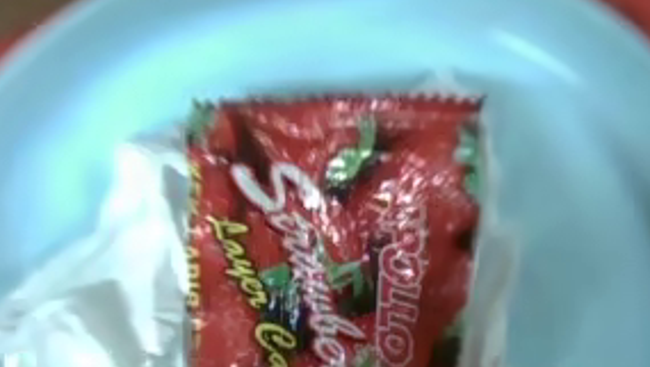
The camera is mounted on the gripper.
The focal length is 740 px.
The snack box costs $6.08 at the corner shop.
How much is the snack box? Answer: $6.08
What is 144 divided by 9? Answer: 144 divided by 9 is 16.
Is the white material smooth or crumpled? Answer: Crumpled
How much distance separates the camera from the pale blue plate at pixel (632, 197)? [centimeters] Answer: 16.0
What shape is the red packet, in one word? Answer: Rectangular
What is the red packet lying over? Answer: A light blue plate
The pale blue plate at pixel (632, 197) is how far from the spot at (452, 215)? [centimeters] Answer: 5.3
